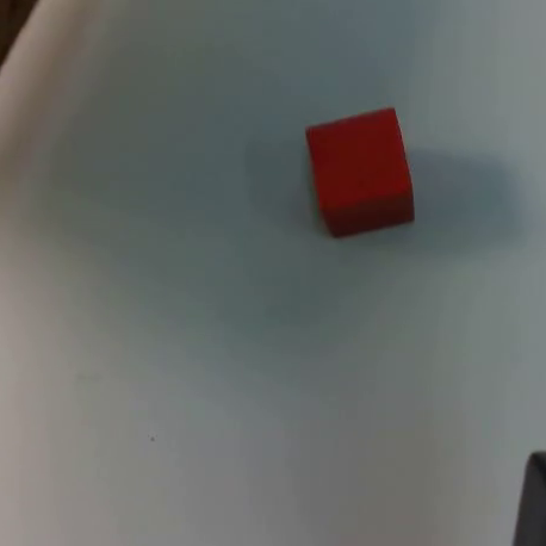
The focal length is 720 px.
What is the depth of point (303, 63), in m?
0.458
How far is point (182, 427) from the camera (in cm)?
40.5
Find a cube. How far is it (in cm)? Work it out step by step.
Location: (363, 184)
Opposite edges: (348, 118), (373, 229)
Apparent size = sqrt((373 - 348)^2 + (229 - 118)^2) = 114 px
Actual size: about 6.2 cm
Distance = focal length * actual size / apparent size = 720 * 6.2 / 114 = 39.2 cm
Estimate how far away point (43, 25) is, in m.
0.493
